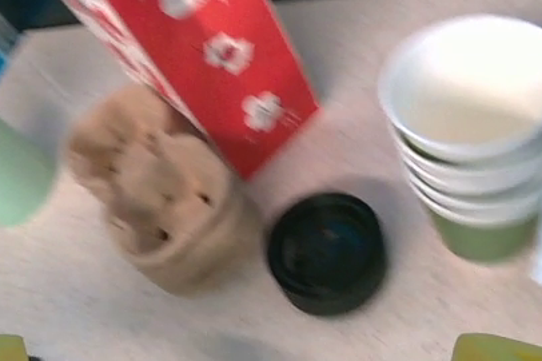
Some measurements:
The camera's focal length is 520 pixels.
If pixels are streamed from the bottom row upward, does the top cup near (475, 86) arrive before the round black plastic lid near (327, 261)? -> No.
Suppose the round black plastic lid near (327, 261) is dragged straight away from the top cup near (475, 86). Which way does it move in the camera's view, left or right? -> Left.
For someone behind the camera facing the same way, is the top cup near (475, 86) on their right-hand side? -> Yes.
